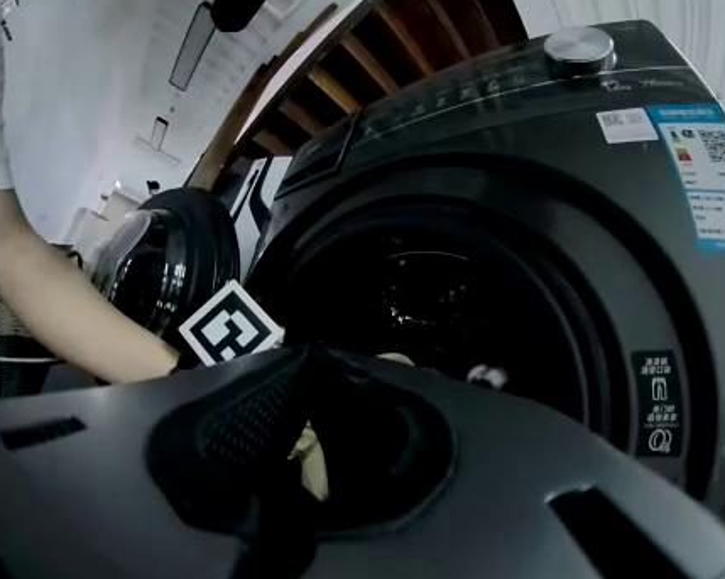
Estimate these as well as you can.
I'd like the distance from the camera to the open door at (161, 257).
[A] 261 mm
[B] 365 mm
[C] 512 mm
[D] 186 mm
B

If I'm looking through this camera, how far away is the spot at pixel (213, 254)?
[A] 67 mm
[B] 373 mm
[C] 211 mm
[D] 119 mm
B

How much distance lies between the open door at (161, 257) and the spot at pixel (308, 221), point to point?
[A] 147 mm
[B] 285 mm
B

